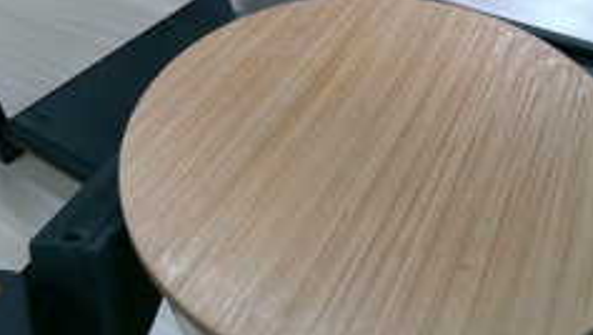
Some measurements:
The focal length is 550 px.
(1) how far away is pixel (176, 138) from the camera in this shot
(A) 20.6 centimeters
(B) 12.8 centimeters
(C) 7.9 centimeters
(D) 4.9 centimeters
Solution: (C) 7.9 centimeters
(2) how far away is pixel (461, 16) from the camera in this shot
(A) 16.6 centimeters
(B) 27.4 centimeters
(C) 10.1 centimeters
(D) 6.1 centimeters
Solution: (C) 10.1 centimeters
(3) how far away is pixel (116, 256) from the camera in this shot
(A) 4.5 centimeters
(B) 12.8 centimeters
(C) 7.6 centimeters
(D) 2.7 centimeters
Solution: (C) 7.6 centimeters
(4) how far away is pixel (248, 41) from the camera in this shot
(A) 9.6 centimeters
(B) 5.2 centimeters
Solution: (A) 9.6 centimeters
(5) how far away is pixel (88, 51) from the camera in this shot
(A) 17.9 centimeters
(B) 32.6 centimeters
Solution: (B) 32.6 centimeters
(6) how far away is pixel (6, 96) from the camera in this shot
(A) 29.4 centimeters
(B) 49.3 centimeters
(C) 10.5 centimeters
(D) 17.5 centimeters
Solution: (A) 29.4 centimeters
